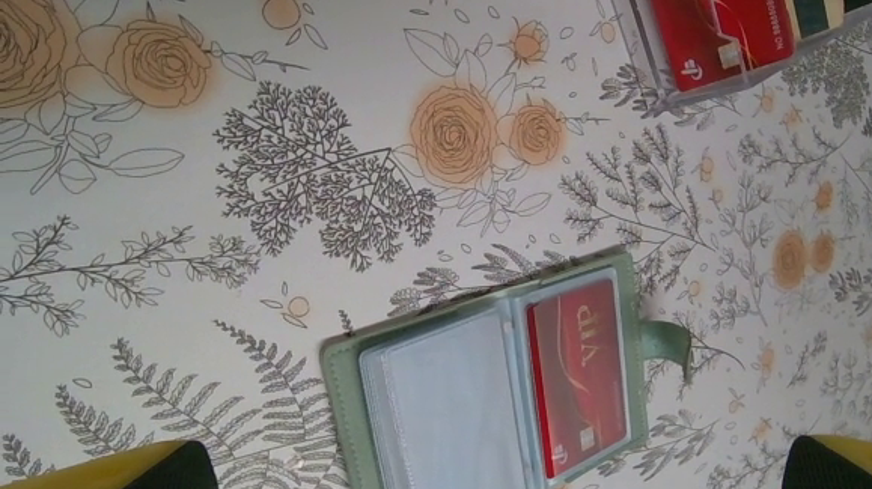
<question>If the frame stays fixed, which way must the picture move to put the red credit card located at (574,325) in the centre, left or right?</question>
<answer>left</answer>
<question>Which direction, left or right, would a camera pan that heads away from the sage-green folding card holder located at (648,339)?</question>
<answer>left</answer>
